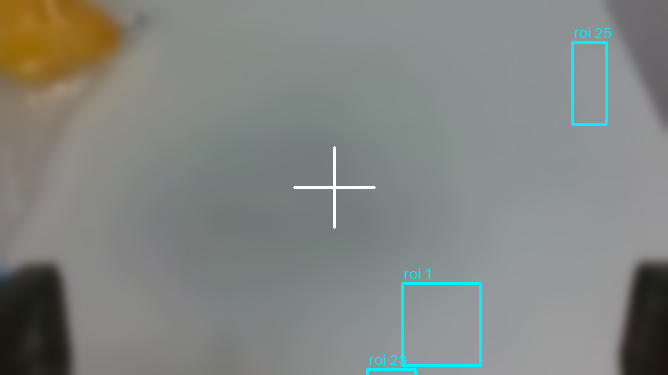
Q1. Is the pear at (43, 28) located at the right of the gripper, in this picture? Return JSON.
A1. {"value": false}

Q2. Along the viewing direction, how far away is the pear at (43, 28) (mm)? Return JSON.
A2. {"value_mm": 472}

